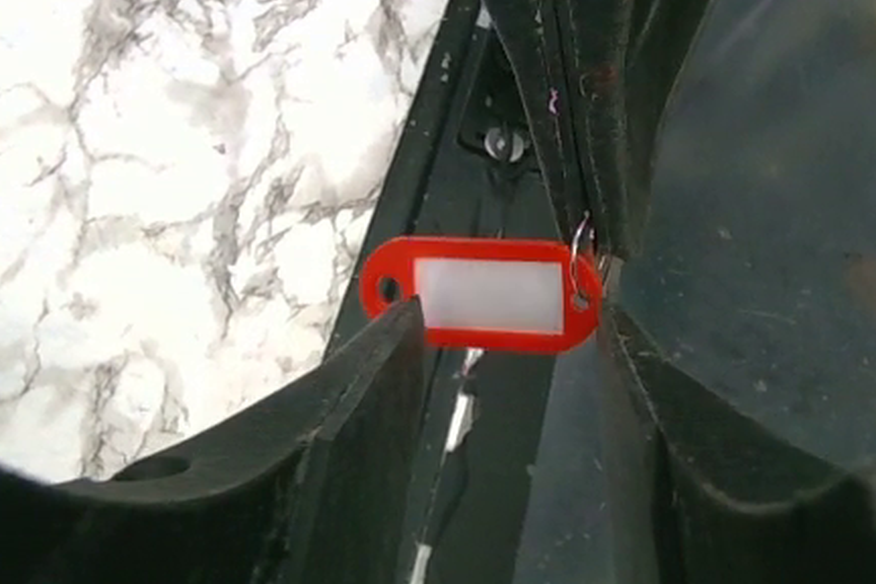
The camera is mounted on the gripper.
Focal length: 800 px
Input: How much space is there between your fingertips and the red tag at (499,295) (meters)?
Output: 0.007 meters
